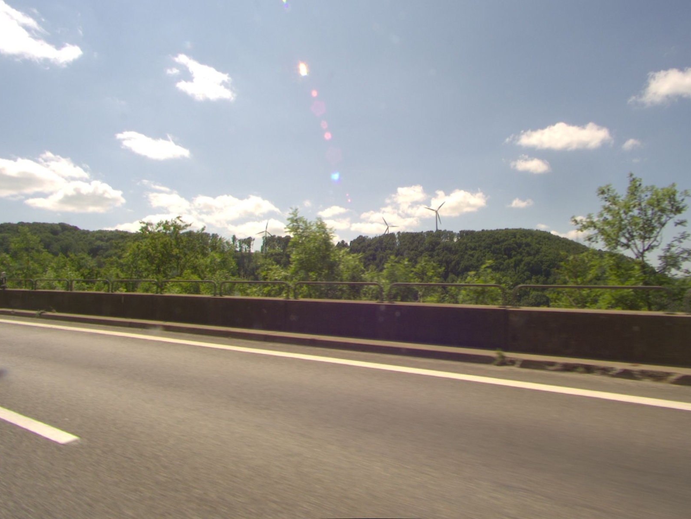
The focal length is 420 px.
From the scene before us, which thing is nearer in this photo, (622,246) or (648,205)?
(648,205)

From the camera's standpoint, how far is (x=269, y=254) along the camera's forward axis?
72.7ft

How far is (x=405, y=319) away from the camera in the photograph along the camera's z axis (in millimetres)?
8258

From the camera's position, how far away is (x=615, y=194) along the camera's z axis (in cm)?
1873

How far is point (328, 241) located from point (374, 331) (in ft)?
25.1

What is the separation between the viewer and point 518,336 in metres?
7.13

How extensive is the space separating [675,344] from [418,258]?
16.2 metres

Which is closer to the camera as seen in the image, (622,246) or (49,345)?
(49,345)

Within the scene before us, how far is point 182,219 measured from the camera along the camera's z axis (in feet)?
99.6

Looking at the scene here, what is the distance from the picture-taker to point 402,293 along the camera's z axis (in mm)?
13945

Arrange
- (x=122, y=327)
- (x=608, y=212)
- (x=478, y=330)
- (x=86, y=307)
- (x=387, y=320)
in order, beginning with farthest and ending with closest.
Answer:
(x=608, y=212), (x=86, y=307), (x=122, y=327), (x=387, y=320), (x=478, y=330)

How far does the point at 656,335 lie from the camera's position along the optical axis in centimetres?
605

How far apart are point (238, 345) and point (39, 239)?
2522 centimetres

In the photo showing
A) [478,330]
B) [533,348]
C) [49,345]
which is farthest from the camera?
[49,345]

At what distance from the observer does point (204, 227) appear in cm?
2797

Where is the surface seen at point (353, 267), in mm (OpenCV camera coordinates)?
(255, 253, 14214)

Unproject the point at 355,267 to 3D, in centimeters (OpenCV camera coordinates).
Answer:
(35, 27, 1468)

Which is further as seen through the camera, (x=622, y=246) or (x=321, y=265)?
(x=622, y=246)

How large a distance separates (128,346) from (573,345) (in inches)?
336

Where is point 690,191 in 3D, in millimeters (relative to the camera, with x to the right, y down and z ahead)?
(13964, -2630, 16489)

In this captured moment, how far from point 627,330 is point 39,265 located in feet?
105

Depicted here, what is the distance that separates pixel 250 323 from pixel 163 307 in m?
3.39

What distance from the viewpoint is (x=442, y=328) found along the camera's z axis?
309 inches
